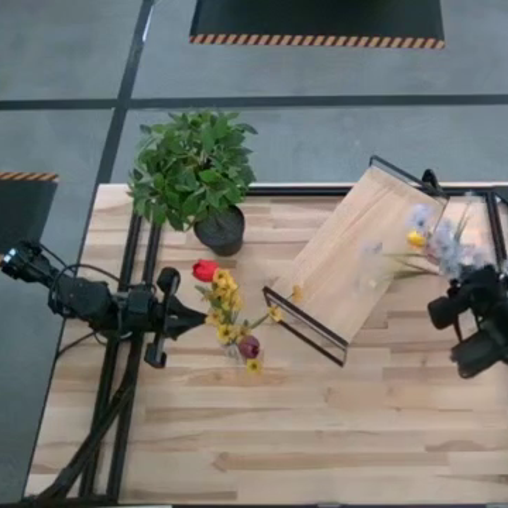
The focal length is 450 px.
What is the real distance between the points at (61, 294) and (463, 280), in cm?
73.9
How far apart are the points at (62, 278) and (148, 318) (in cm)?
21.1
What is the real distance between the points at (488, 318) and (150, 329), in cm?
58.8
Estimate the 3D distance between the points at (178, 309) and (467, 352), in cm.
51.1
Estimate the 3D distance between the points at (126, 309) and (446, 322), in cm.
58.2
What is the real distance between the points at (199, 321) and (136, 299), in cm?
12.0
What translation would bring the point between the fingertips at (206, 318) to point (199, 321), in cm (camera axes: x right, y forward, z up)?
-1.2, -0.6, -0.4
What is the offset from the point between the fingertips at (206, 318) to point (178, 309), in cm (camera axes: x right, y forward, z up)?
-5.1, -0.4, 1.6
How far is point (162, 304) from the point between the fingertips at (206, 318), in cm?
8.7
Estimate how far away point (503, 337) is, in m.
0.687
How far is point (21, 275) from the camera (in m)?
0.955
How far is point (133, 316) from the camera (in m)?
0.777
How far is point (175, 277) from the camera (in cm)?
88.7
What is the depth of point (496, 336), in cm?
68.8
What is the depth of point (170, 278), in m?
0.849
